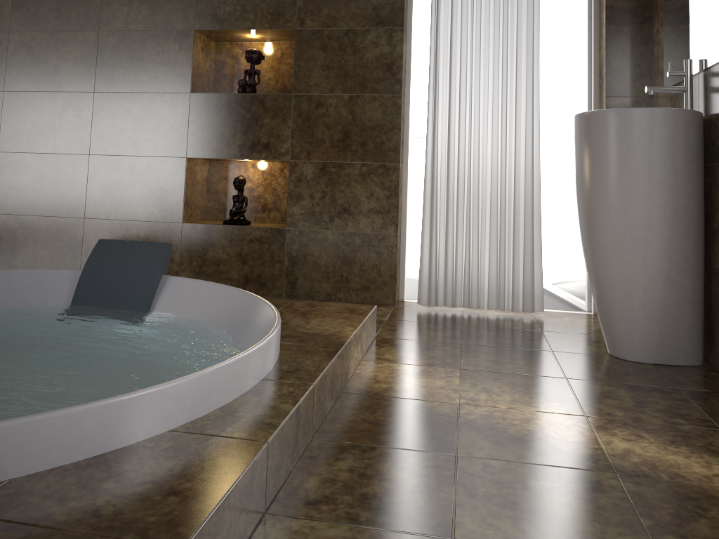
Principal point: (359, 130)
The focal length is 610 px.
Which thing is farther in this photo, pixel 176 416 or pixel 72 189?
pixel 72 189

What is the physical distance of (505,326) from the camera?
266 cm

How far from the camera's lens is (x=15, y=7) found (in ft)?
11.8

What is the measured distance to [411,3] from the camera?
333 centimetres

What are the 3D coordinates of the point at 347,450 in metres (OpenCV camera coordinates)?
(-0.03, 0.72, 1.36)

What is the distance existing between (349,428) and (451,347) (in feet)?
2.88

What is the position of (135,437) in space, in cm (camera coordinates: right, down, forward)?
(-40, 55, 108)

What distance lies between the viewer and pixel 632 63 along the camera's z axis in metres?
2.97

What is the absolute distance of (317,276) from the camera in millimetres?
3134

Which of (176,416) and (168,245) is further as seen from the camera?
(168,245)

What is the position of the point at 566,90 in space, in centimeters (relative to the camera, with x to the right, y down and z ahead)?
(121, -23, 356)

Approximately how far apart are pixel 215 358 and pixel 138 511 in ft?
2.90

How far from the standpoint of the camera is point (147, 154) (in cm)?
337

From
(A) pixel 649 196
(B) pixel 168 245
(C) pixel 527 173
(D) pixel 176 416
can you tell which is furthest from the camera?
(C) pixel 527 173

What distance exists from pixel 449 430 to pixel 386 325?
112cm

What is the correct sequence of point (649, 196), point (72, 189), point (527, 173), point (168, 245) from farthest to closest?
point (72, 189), point (527, 173), point (168, 245), point (649, 196)

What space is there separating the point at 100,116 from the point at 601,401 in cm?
288

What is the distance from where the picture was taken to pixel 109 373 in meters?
1.57

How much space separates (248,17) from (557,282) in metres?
2.36

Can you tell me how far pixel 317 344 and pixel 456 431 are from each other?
477mm

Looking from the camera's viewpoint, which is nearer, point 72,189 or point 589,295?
point 589,295

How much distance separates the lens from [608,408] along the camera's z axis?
5.53 ft

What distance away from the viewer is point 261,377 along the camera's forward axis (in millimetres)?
1443
